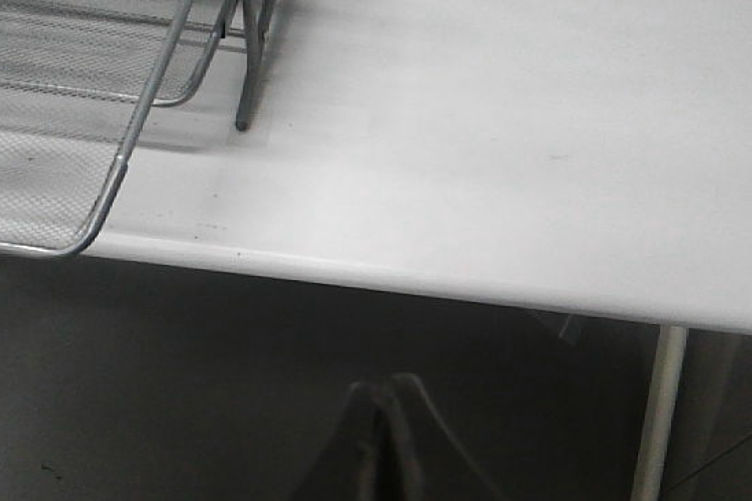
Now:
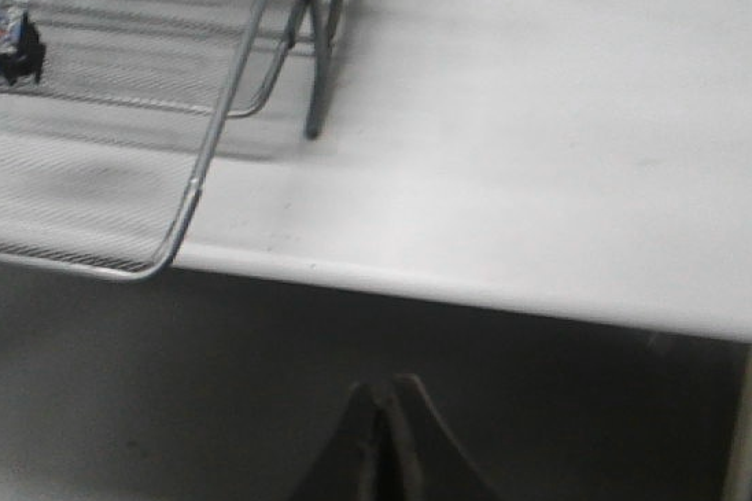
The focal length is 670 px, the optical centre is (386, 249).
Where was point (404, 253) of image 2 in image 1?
[331, 240]
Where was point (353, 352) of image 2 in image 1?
[283, 363]
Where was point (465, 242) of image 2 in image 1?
[391, 230]
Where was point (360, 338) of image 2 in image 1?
[290, 349]
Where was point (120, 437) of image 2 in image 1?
[34, 454]
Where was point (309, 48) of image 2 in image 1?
[241, 43]
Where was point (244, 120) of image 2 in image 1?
[173, 110]
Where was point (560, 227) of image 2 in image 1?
[480, 217]
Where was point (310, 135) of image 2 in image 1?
[240, 127]
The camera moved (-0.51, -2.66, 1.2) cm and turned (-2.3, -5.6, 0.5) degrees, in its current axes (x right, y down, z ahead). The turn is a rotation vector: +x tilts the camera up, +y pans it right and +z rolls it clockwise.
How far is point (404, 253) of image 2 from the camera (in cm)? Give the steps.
Same point in image 1: (331, 240)
Lens distortion: small
Without the rotation = (331, 240) rotated by (2.3, 5.6, -0.5) degrees = (396, 213)
Shift in y = 213 - 253 = -40 px
Pixels from centre = 213 - 249 = -36 px
Depth = (focal length * move down - pixels from centre * move ahead) / shift = (670 * (-2.66) - (-36) * 1.2) / (-40) = (-1782.2 - (-43.2)) / (-40) = -1739 / (-40) = 43.5 cm
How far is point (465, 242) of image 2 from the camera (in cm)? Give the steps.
Same point in image 1: (391, 230)
Lens distortion: small
Without the rotation = (391, 230) rotated by (2.3, 5.6, -0.5) degrees = (457, 203)
Shift in y = 203 - 242 = -39 px
Pixels from centre = 203 - 249 = -46 px
Depth = (focal length * move down - pixels from centre * move ahead) / shift = (670 * (-2.66) - (-46) * 1.2) / (-39) = (-1782.2 - (-55.2)) / (-39) = -1727 / (-39) = 44.3 cm
